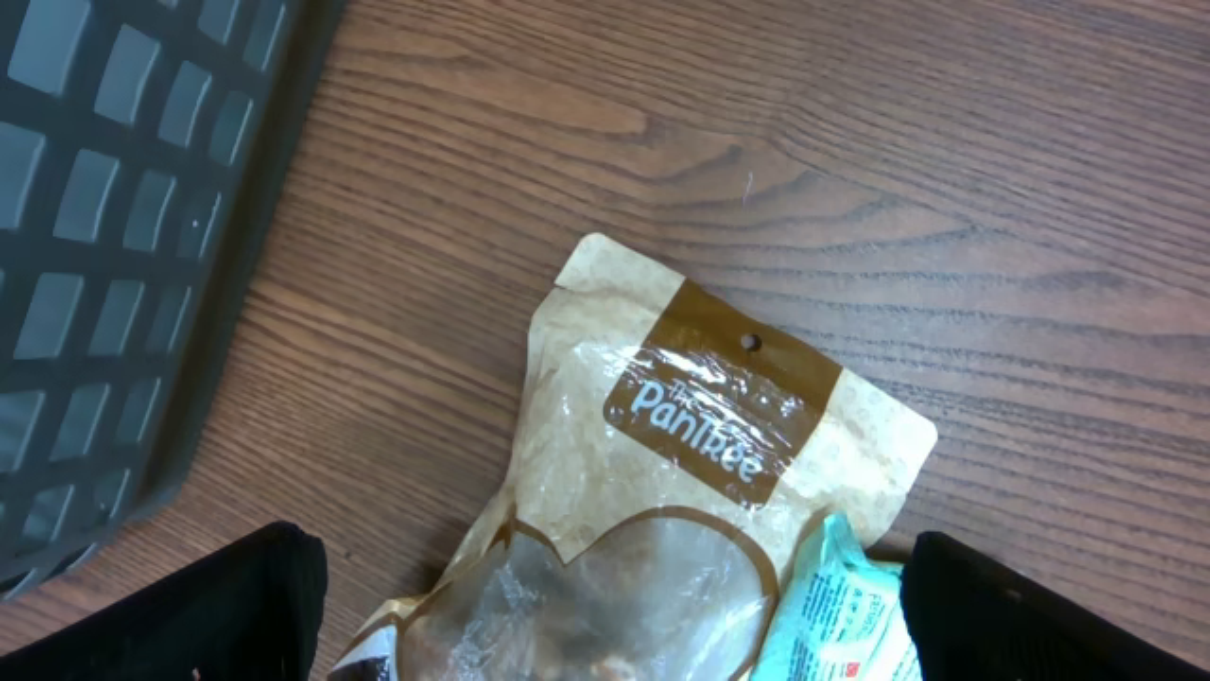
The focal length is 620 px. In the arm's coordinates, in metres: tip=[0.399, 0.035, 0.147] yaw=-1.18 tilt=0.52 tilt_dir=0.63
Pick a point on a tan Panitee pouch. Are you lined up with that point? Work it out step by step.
Tan Panitee pouch: pixel (704, 436)
Going straight down, the gripper lands at: (651, 451)
Gap right in the picture ≈ 0.019 m
Gap up in the picture ≈ 0.005 m
Picture right, in the arm's axes = (cos(yaw), sin(yaw)) = (cos(-1.18), sin(-1.18)) = (0.381, -0.925)
Picture up, in the arm's axes = (-sin(yaw), cos(yaw)) = (0.925, 0.381)
Move = gap right · picture right + gap up · picture up = 0.019 · (0.381, -0.925) + 0.005 · (0.925, 0.381) = (0.012, -0.016) m
Target = tip + move = (0.399, 0.035) + (0.012, -0.016) = (0.411, 0.019) m
Length of the move = √(0.012² + (-0.016)²) = 0.02000 m
Lined up (within 0.02 m)? 0.02000 ≥ 0.02, so no
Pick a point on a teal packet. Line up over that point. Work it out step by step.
Teal packet: pixel (838, 636)
Going straight down, the gripper lands at: (651, 451)
Gap right in the picture ≈ 0.064 m
Gap up in the picture ≈ -0.060 m
Picture right, in the arm's axes = (cos(yaw), sin(yaw)) = (cos(-1.18), sin(-1.18)) = (0.381, -0.925)
Picture up, in the arm's axes = (-sin(yaw), cos(yaw)) = (0.925, 0.381)
Move = gap right · picture right + gap up · picture up = 0.064 · (0.381, -0.925) + (-0.060) · (0.925, 0.381) = (-0.031, -0.082) m
Target = tip + move = (0.399, 0.035) + (-0.031, -0.082) = (0.368, -0.047) m
Length of the move = √((-0.031)² + (-0.082)²) = 0.088 m
Lined up before the move (within 0.02 m)? 0.088 ≥ 0.02, so no
